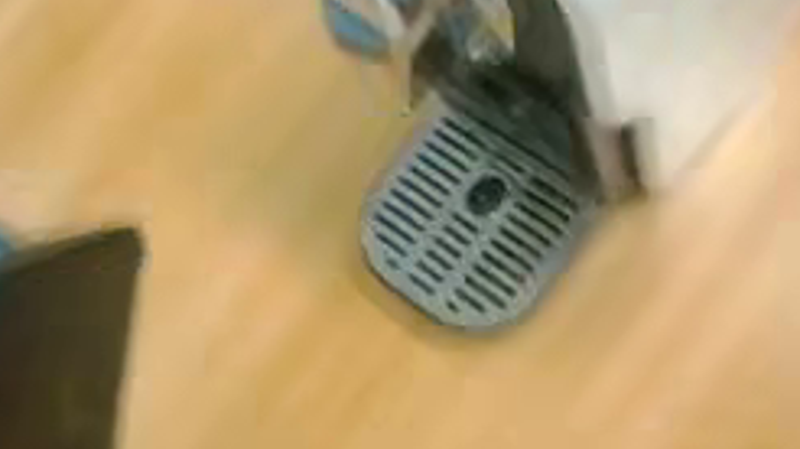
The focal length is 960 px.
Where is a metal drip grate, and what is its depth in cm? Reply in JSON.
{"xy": [476, 219], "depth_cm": 37.9}
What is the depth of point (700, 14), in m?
0.278
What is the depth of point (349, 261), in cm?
41.3
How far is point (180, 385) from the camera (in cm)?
41.5
